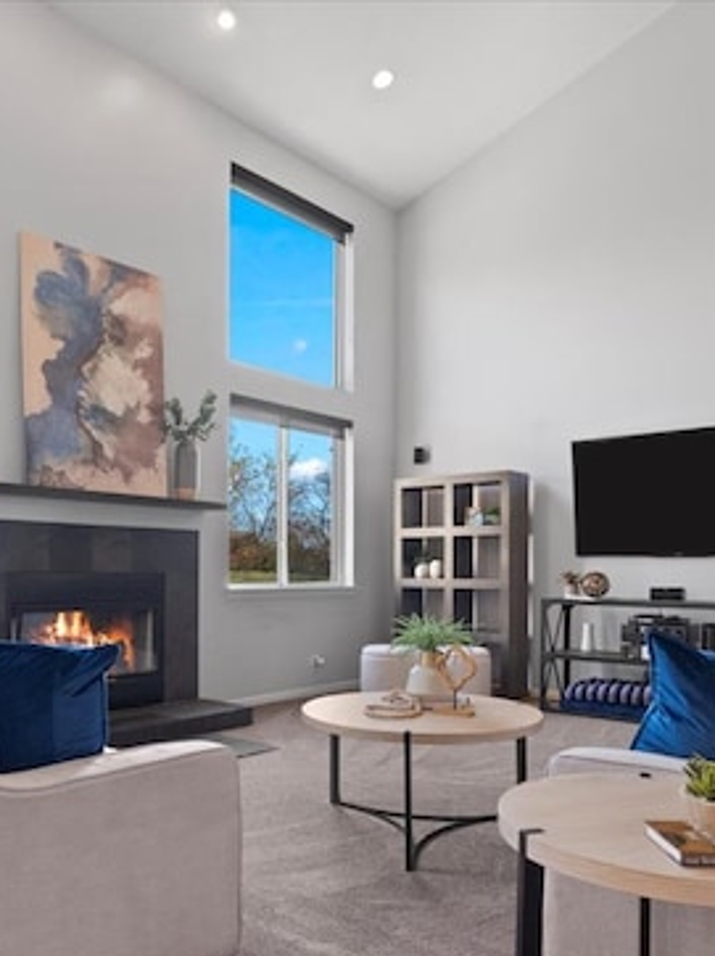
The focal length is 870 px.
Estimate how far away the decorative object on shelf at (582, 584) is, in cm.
610.2
